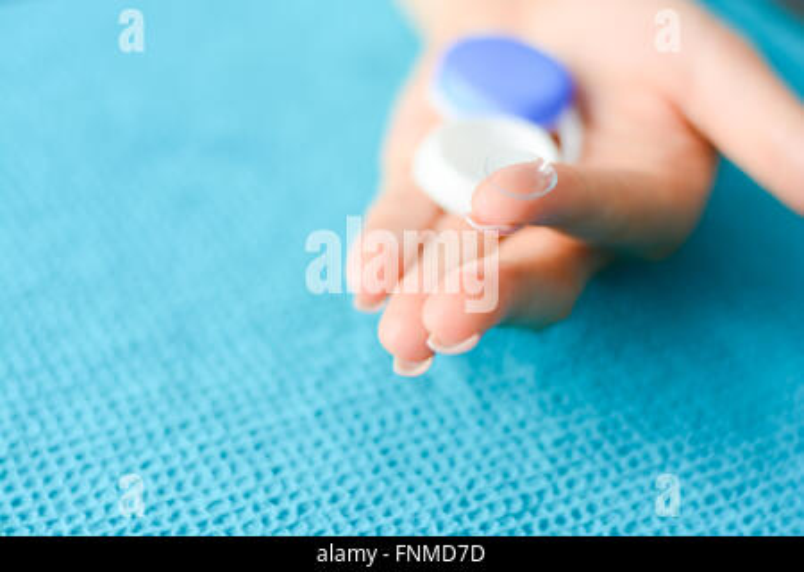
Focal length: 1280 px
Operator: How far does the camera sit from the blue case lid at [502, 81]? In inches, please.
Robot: It's 11.3 in away.
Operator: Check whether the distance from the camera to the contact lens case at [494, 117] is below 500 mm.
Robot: yes
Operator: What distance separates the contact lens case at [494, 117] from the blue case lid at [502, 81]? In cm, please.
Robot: Just about 1.1 cm.
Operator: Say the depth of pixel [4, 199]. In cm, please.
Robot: The depth is 29.6 cm.
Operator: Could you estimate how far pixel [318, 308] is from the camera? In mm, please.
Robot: Looks like 274 mm.
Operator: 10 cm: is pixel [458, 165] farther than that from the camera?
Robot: yes
